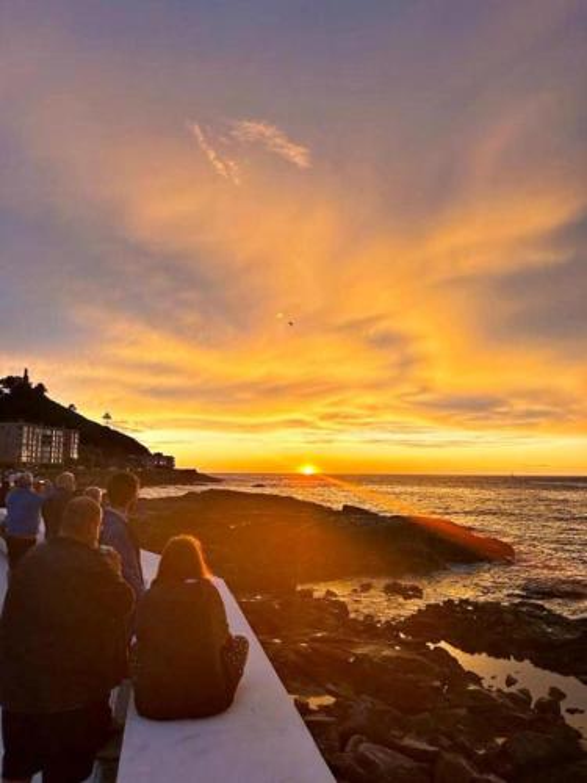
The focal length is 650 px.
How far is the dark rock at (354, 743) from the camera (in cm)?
712.7
